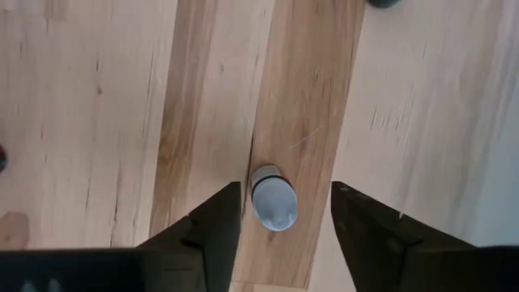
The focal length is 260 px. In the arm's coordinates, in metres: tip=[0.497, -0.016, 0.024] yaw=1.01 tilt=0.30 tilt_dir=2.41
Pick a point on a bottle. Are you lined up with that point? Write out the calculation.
Bottle: pixel (274, 198)
Where the gripper would land: (288, 191)
Offset right in the image ≈ -0.007 m
Offset up in the image ≈ 0.000 m
Image right, in the arm's axes = (cos(yaw), sin(yaw)) = (cos(1.01), sin(1.01)) = (0.532, 0.847)
Image up, in the arm's axes = (-sin(yaw), cos(yaw)) = (-0.847, 0.532)
Move = offset right × image right + offset up × image up = -0.007 × (0.532, 0.847) + 0.000 × (-0.847, 0.532) = (-0.004, -0.006) m
Goal = tip + move = (0.497, -0.016) + (-0.004, -0.006) = (0.493, -0.022) m
Distance to move = √((-0.004)² + (-0.006)²) = 0.007 m
Lined up (within 0.02 m)? 0.007 < 0.02, so yes
